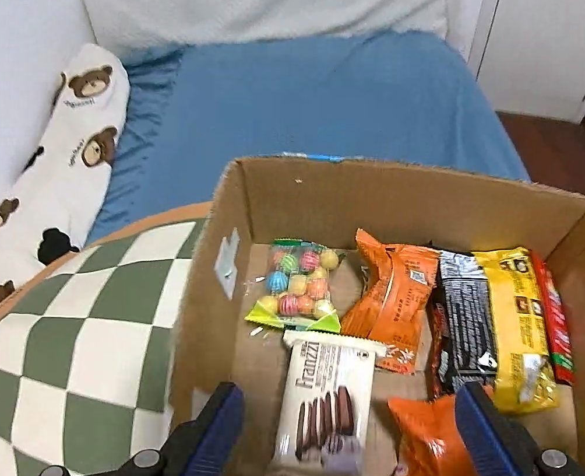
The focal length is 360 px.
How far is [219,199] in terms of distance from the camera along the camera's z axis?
265 mm

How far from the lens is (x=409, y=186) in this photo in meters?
0.29

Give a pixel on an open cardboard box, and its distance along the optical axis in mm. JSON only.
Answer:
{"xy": [404, 198], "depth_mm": 297}

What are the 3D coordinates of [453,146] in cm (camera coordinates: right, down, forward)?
(43.1, -26.3, 89.7)

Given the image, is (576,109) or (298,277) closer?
(298,277)

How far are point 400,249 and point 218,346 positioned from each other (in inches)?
7.03

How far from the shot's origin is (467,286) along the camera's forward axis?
29.0cm

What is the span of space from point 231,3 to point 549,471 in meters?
1.62

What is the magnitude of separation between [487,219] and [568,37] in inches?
76.32

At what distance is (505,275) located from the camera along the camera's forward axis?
29.1cm

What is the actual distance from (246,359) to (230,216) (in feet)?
0.39

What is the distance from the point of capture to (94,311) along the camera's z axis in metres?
0.33

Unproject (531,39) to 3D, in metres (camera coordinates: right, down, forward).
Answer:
(1.173, -1.101, 1.356)

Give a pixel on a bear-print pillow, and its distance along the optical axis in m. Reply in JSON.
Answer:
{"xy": [66, 157], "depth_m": 0.968}

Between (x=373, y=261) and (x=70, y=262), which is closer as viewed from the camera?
(x=373, y=261)

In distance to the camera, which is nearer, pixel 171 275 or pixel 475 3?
pixel 171 275

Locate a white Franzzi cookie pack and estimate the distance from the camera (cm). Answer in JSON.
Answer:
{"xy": [326, 408], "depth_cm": 23.9}

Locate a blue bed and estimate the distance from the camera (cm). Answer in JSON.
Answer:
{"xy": [317, 99], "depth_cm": 107.6}

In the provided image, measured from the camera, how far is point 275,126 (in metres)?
1.02

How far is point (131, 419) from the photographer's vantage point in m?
0.26

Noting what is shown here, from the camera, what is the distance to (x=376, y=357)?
271mm
